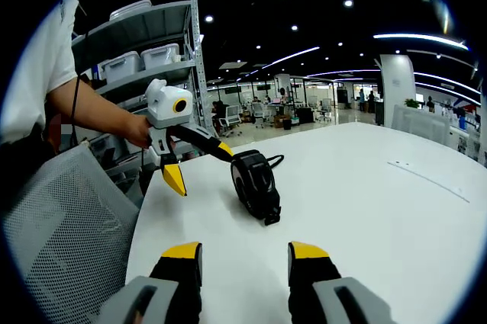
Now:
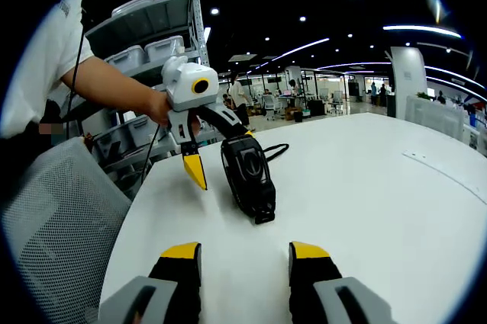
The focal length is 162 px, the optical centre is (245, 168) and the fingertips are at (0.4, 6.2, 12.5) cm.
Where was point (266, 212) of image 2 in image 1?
[273, 215]
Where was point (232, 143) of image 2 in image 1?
[244, 158]
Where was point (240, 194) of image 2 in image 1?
[250, 201]
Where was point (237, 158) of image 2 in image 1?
[250, 171]
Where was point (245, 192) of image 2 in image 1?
[255, 199]
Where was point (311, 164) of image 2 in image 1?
[306, 173]
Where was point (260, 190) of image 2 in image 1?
[267, 198]
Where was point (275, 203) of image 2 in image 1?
[280, 208]
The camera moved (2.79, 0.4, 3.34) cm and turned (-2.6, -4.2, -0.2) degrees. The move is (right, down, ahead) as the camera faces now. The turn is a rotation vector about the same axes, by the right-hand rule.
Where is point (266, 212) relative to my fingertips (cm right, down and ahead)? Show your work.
Same point in image 1: (273, 215)
Lens distortion: small
With the camera's turn undone = (273, 215) rotated by (2.6, 4.2, 0.2) degrees = (285, 208)
Disparity in x = 285 - 266 = 19 px
Pixels from centre = 285 - 245 = 40 px
Depth = (focal length * move right - pixels from centre * move ahead) / disparity = (162 * 2.79 - 40 * 3.34) / 19 = (451.98 - 133.6) / 19 = 318.38 / 19 = 16.8 cm
Right of the camera: about 2.2 cm
Down from the camera: about 4.7 cm
Offset = (right, down, depth) - fingertips = (2.2, 4.7, 16.8) - (0.4, 6.2, 12.5) = (1.8, -1.5, 4.3) cm
Would the fingertips close on that exact spot? no
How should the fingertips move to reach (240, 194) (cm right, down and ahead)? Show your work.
Same point in image 1: (250, 201)
Lens distortion: small
With the camera's turn undone = (250, 201) rotated by (2.6, 4.2, 0.2) degrees = (262, 194)
Disparity in x = 262 - 240 = 22 px
Pixels from centre = 262 - 245 = 17 px
Depth = (focal length * move right - pixels from centre * move ahead) / disparity = (162 * 2.79 - 17 * 3.34) / 22 = (451.98 - 56.78) / 22 = 395.2 / 22 = 18.0 cm
Right of the camera = (x - centre x) * depth / focal length = (240 - 245) * 18.0 / 162 = -0.6 cm
Down from the camera = (y - centre y) * depth / focal length = (194 - 168) * 18.0 / 162 = 2.9 cm
Offset = (right, down, depth) - fingertips = (-0.6, 2.9, 18.0) - (0.4, 6.2, 12.5) = (-1.0, -3.3, 5.5) cm
Would the fingertips close on that exact spot? no
